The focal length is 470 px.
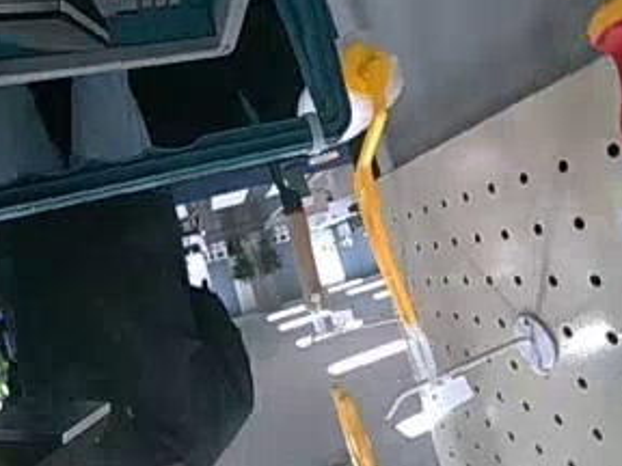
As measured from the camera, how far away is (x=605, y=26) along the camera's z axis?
0.095 m

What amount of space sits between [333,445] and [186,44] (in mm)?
3702

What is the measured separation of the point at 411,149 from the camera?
0.432 metres

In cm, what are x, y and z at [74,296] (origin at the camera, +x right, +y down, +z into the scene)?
(-36.9, 10.0, 75.5)

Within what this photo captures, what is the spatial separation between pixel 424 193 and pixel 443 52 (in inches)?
4.18

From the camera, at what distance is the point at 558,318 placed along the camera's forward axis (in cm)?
24.8

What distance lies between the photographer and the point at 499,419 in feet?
1.093

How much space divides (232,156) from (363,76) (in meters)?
0.083

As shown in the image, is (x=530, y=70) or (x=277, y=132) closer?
(x=277, y=132)

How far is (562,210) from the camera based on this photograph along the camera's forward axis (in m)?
0.226

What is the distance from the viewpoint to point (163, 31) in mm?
321

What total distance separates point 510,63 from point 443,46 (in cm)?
7.5

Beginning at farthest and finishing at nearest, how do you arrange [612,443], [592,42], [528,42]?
[528,42] → [612,443] → [592,42]

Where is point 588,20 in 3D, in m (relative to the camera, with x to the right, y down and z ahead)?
(0.137, -0.105, 0.221)

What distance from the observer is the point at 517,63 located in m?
0.275

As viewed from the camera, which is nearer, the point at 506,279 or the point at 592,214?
the point at 592,214

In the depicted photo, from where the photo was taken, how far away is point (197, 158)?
0.179 metres

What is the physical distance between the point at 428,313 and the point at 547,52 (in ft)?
0.753

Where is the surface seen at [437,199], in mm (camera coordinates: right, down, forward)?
(93, -25, 338)

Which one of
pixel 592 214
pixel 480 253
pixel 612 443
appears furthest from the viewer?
pixel 480 253

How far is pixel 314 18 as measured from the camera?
0.188 metres

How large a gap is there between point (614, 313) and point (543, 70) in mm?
139

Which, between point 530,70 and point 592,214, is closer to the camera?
point 592,214
